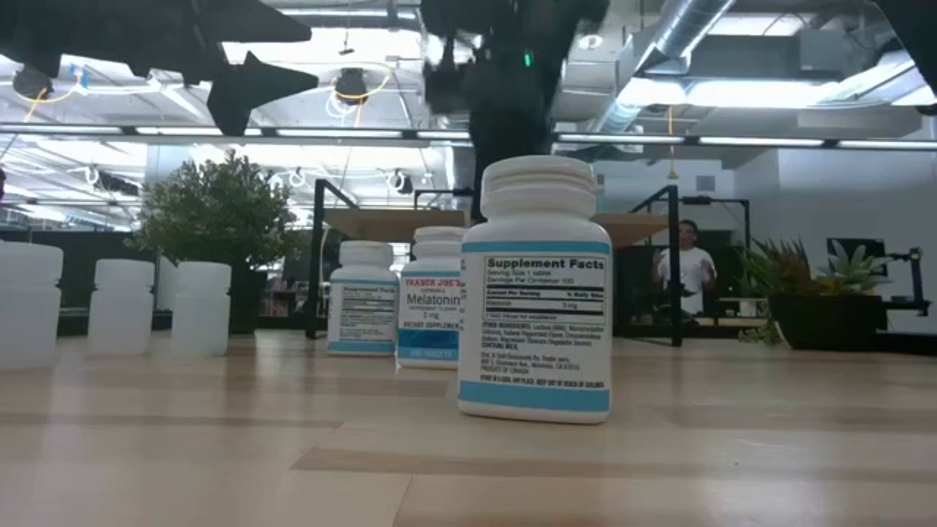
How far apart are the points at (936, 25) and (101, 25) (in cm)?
65.1
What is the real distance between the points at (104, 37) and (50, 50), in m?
0.054
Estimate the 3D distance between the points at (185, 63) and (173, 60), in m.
0.009
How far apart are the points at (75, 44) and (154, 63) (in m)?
0.055
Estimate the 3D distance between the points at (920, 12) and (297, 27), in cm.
50.1
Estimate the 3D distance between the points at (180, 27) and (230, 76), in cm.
6.2
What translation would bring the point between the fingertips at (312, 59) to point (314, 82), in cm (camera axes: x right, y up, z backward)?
-0.6, -1.3, -2.1
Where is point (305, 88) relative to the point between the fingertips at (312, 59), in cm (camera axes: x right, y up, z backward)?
-1.4, -1.8, -2.1
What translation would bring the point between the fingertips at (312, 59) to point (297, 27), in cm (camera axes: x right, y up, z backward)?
-0.2, 1.4, 3.0
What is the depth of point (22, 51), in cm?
36.3
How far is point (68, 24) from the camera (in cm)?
36.5
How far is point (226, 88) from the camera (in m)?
0.431
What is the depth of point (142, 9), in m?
0.370
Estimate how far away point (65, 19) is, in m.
0.364
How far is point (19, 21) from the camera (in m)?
0.381
